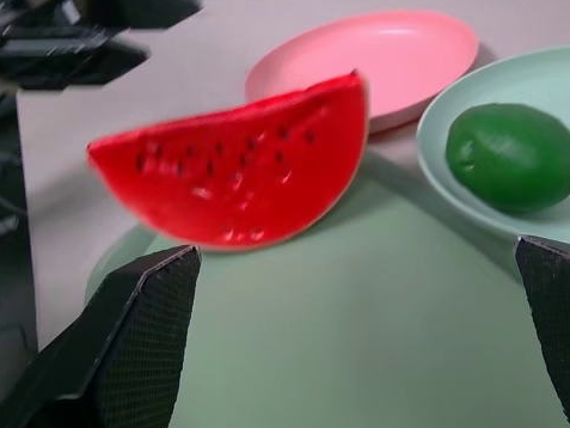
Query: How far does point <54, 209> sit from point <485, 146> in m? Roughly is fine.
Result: About 0.32 m
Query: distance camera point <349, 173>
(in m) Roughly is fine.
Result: About 0.24 m
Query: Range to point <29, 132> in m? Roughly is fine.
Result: About 0.52 m
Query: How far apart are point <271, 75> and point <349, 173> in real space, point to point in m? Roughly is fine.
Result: About 0.21 m
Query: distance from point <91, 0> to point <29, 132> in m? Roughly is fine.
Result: About 0.31 m
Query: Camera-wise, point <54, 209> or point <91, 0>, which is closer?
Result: Point <91, 0>
